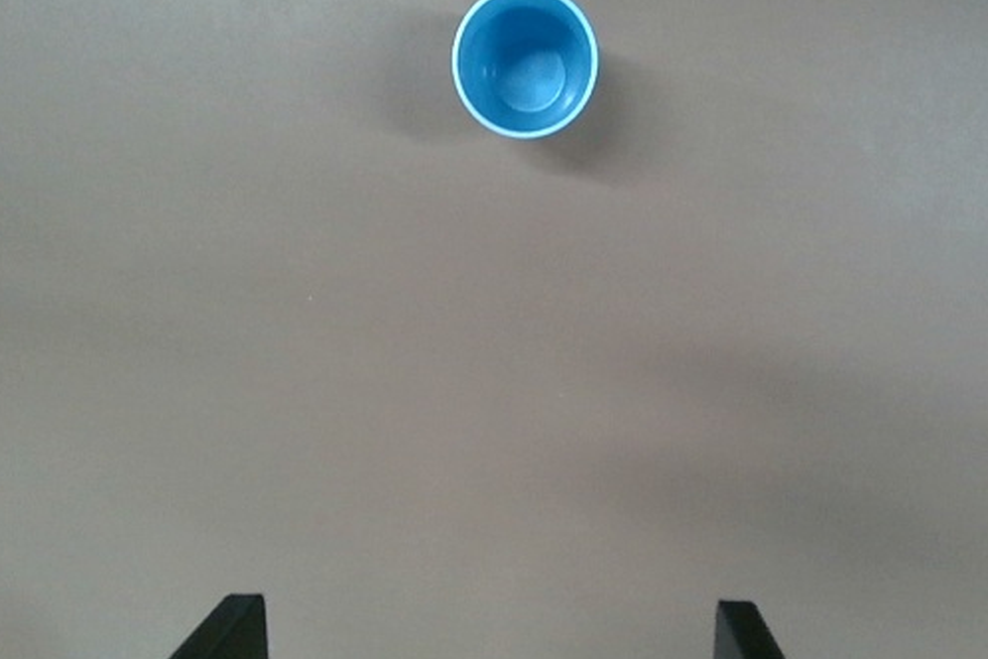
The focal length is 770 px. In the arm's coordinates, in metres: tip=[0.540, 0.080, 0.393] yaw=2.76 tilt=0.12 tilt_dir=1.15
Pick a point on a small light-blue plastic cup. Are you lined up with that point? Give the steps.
Small light-blue plastic cup: pixel (524, 54)
Where the gripper would land: (530, 291)
Gap right in the picture ≈ -0.001 m
Gap up in the picture ≈ 0.158 m
Picture right, in the arm's axes = (cos(yaw), sin(yaw)) = (cos(2.76), sin(2.76)) = (-0.928, 0.372)
Picture up, in the arm's axes = (-sin(yaw), cos(yaw)) = (-0.372, -0.928)
Move = gap right × picture right + gap up × picture up = -0.001 × (-0.928, 0.372) + 0.158 × (-0.372, -0.928) = (-0.058, -0.147) m
Target = tip + move = (0.540, 0.080) + (-0.058, -0.147) = (0.482, -0.067) m
Length of the move = √((-0.058)² + (-0.147)²) = 0.158 m
Lined up (within 0.02 m)? 0.158 ≥ 0.02, so no
